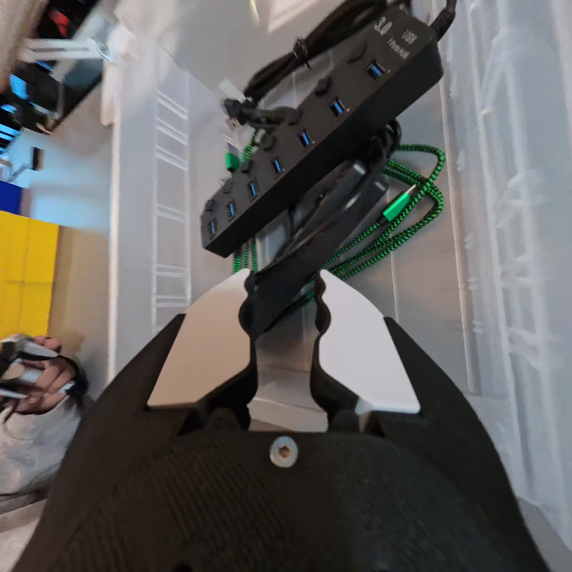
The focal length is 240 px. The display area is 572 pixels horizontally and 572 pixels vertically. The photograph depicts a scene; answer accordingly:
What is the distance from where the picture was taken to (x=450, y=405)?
6.4 centimetres

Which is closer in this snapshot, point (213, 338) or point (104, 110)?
point (213, 338)

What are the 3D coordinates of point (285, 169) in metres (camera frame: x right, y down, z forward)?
(0.000, -0.065, 0.133)

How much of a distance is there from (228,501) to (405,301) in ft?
0.471

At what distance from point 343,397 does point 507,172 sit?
119 millimetres

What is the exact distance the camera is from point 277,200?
0.478ft

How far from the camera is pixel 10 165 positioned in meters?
0.988

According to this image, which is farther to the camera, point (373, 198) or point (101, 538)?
point (373, 198)

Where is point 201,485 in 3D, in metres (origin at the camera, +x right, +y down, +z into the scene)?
(-0.016, 0.038, 0.045)

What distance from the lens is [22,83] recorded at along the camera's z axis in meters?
0.626

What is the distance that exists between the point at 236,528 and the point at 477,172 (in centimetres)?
17.8

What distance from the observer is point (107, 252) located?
406mm

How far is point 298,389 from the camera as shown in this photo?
0.188 m

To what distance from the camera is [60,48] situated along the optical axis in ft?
1.171

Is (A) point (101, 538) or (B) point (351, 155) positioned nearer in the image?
(A) point (101, 538)

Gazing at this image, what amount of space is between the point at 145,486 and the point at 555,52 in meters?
0.123

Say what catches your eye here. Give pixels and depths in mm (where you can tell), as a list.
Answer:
- bin (511, 217): 79 mm
- long black hub (325, 135): 120 mm
- bundled black cable (278, 70)
- green braided cable (411, 192)

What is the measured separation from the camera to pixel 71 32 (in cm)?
200.7
